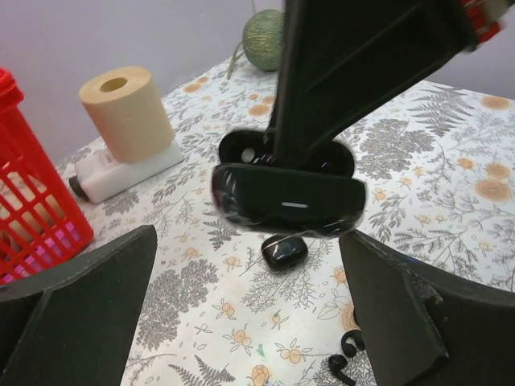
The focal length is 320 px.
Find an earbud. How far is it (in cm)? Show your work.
Pixel: (349, 350)
Edge pixels: (349, 332), (355, 355)
Size in the image = √((355 − 349)² + (355 − 332)²) = 24 px
True size ≈ 2.2 cm
Distance = focal length × true size ÷ size in the image = 320 × 2.2 ÷ 24 = 29.3 cm
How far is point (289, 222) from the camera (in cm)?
12.8
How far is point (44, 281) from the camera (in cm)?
8.1
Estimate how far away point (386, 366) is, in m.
0.100
